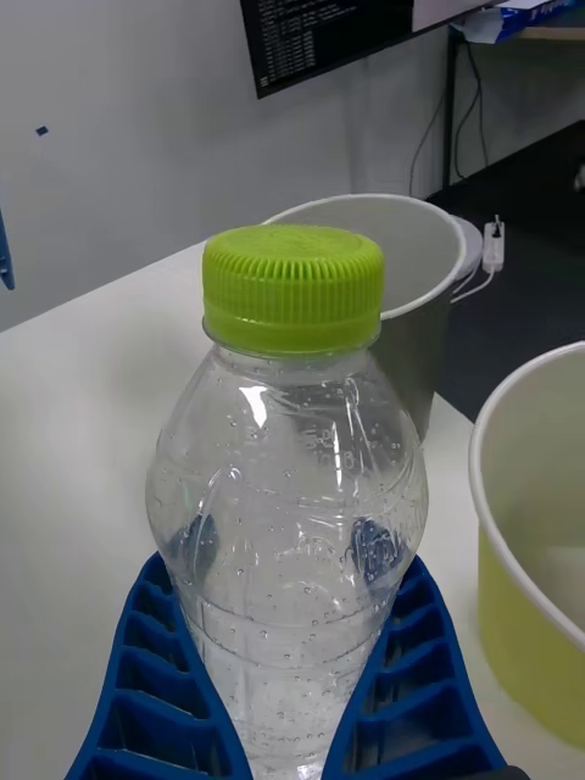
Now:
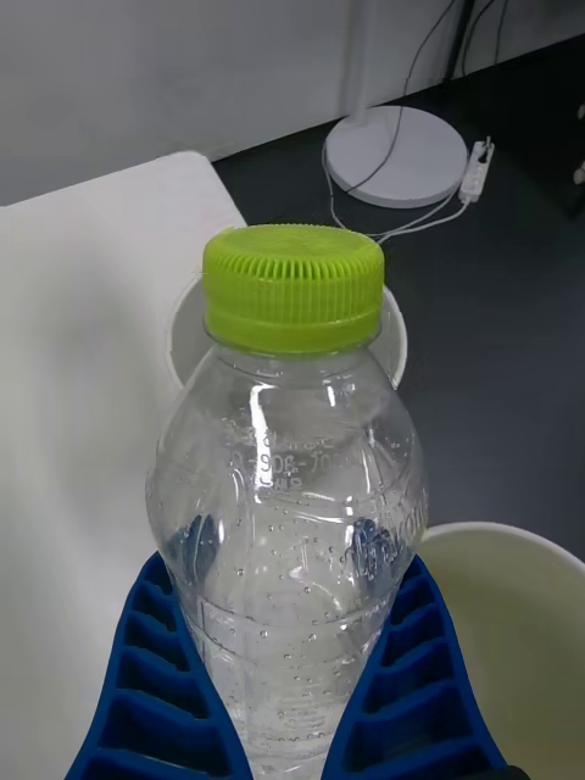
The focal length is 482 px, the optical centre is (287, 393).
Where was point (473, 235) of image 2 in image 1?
[506, 297]
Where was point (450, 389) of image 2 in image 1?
hidden
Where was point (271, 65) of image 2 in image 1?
[289, 194]
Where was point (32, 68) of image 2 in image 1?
[93, 225]
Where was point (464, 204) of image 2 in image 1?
[490, 273]
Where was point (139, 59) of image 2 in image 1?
[179, 205]
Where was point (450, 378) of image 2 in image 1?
hidden
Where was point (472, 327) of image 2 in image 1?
hidden
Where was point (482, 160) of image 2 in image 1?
[496, 235]
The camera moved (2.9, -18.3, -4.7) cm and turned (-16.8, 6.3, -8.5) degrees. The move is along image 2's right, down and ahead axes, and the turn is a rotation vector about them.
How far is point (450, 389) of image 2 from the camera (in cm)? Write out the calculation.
Match in image 1: hidden, so can't triangulate
Depth ~ 147.5 cm
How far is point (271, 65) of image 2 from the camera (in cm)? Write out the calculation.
Match in image 1: (289, 194)
Lens distortion: too large to triangulate
Depth ~ 168.9 cm
